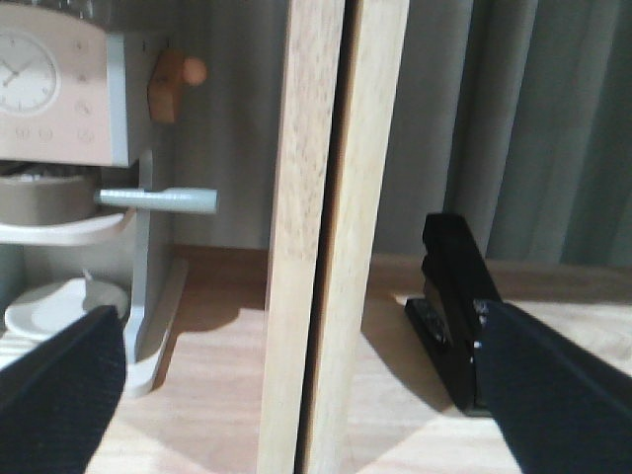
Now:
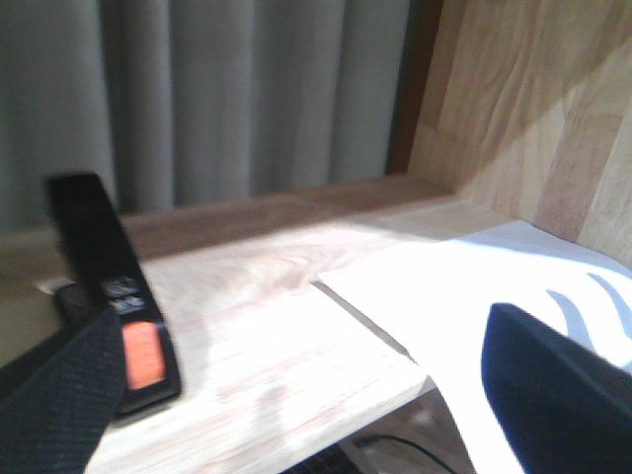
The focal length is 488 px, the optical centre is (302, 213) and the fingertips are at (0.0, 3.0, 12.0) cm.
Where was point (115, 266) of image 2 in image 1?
[478, 290]
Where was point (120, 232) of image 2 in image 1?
[483, 266]
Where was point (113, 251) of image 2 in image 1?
[477, 278]
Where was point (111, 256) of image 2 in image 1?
[476, 282]
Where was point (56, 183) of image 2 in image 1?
[433, 217]
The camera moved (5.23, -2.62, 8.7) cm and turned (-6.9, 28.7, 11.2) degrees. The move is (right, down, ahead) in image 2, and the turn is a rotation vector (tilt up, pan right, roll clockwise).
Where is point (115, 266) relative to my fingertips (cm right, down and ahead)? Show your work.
In image 1: (478, 290)
Lens distortion: small
With the camera's turn undone = (478, 290) rotated by (6.9, -28.7, -11.2) degrees = (232, 217)
Disparity in x = 232 - 115 = 117 px
Pixels from centre = 232 - 302 = -70 px
Depth = (focal length * move right - pixels from centre * move ahead) / disparity = (488 * 5.23 - (-70) * 8.7) / 117 = (2552.24 - (-609)) / 117 = 3161.24 / 117 = 27.0 cm
Right of the camera = (x - centre x) * depth / focal length = (115 - 302) * 27.0 / 488 = -10.3 cm
Down from the camera = (y - centre y) * depth / focal length = (266 - 213) * 27.0 / 488 = 2.9 cm
From the fingertips = (right, down, depth) - fingertips = (-10.3, 2.9, 27.0) - (0.0, 3.0, 12.0) = (-10.3, -0.1, 15.0) cm
Between the fingers? no
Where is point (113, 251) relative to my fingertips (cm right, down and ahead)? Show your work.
In image 1: (477, 278)
Lens distortion: small
With the camera's turn undone = (477, 278) rotated by (6.9, -28.7, -11.2) degrees = (229, 207)
Disparity in x = 229 - 113 = 116 px
Pixels from centre = 229 - 302 = -73 px
Depth = (focal length * move right - pixels from centre * move ahead) / disparity = (488 * 5.23 - (-73) * 8.7) / 116 = (2552.24 - (-635.1)) / 116 = 3187.34 / 116 = 27.5 cm
Right of the camera = (x - centre x) * depth / focal length = (113 - 302) * 27.5 / 488 = -10.7 cm
Down from the camera = (y - centre y) * depth / focal length = (251 - 213) * 27.5 / 488 = 2.1 cm
From the fingertips = (right, down, depth) - fingertips = (-10.7, 2.1, 27.5) - (0.0, 3.0, 12.0) = (-10.7, -0.9, 15.5) cm
Between the fingers? no
